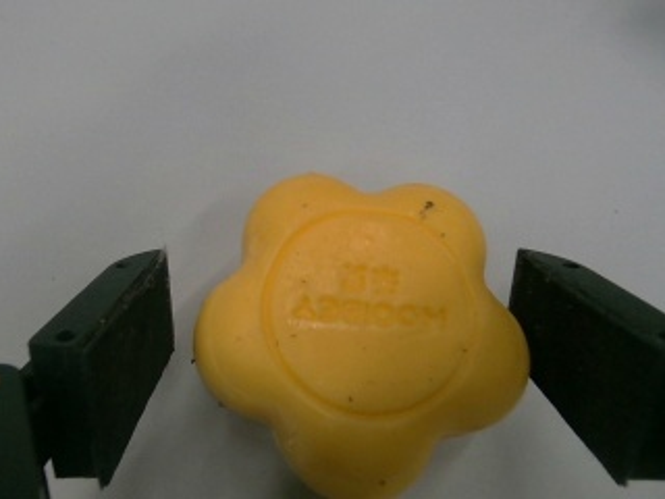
Q1. Give a pixel on the yellow flower-shaped soap bar, and its distance along the optical axis in centimetres.
A1. 364,335, 8.1cm

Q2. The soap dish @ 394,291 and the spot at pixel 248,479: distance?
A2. no soap dish visible

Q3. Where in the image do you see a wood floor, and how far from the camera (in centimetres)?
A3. wood floor not visible

